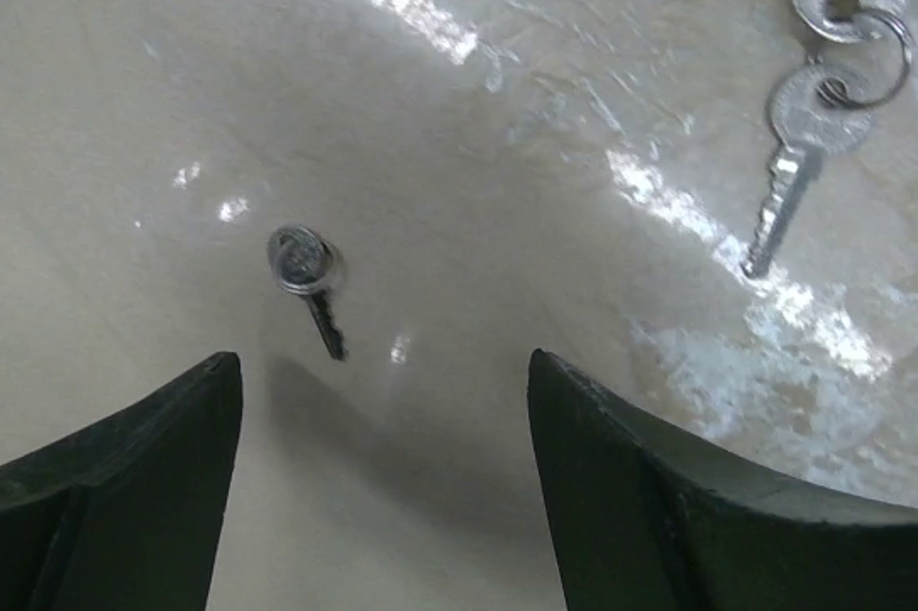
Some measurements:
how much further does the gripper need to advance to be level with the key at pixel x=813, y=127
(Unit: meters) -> Depth-wise, along the approach, the key at pixel x=813, y=127 lies in front of the fingers by 0.03 meters.
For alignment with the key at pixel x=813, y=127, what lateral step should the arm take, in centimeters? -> For the fingers to line up with the key at pixel x=813, y=127, the hand should shift 9 centimeters right.
